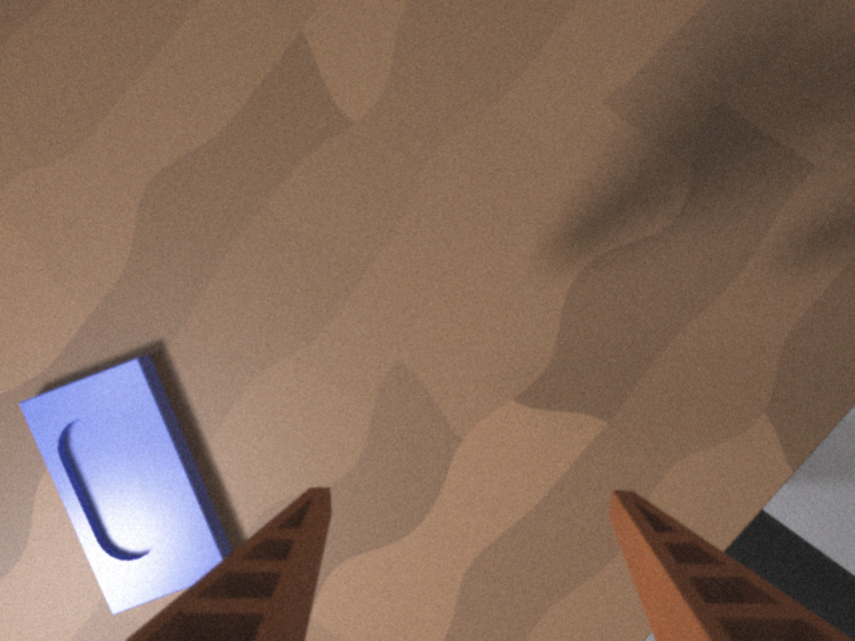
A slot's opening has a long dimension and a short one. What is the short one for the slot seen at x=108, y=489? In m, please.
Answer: 0.023
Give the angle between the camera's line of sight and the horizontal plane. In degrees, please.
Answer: 85
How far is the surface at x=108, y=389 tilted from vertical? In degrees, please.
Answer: 90
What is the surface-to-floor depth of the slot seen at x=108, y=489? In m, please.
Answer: 0.004
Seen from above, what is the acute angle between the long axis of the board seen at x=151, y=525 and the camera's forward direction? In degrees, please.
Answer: 20
